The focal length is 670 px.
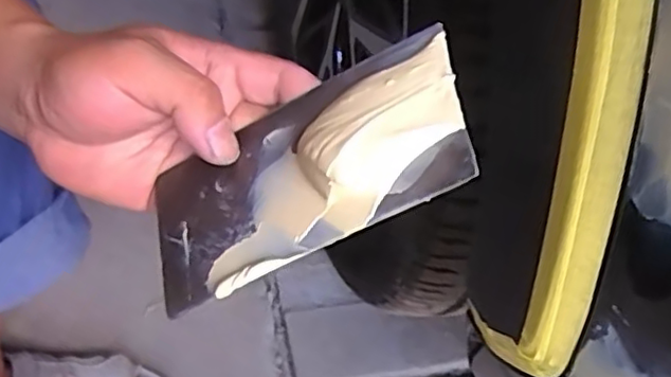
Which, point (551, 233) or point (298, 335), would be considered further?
point (298, 335)

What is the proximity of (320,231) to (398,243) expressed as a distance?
26.9 centimetres

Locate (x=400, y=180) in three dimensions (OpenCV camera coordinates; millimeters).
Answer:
(23, -3, 236)

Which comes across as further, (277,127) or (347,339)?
(347,339)

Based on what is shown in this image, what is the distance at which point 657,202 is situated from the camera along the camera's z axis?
0.711 feet

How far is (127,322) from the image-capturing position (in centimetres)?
75.2

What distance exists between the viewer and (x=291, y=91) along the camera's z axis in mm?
280

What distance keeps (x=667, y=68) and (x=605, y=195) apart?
54 millimetres

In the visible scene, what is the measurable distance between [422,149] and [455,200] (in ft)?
0.672

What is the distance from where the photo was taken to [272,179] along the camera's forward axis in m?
0.261

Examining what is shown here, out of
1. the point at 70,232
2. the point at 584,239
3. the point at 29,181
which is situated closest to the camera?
the point at 584,239

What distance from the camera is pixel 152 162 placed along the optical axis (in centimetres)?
29.3

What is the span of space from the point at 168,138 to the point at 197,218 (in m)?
0.045

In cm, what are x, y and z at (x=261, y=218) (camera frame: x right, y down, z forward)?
(-2.8, 1.1, 25.4)

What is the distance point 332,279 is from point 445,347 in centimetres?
15.5

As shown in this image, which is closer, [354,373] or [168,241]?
[168,241]

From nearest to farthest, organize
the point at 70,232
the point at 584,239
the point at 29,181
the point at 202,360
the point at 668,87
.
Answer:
the point at 668,87
the point at 584,239
the point at 29,181
the point at 70,232
the point at 202,360

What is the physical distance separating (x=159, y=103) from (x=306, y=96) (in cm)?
5.9

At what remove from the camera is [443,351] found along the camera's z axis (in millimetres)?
750

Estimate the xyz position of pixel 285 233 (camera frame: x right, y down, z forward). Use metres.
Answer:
(-0.018, 0.017, 0.245)

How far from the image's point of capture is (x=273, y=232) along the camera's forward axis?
24.8 cm

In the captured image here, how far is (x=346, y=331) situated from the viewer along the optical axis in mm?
763

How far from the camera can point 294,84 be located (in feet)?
0.915
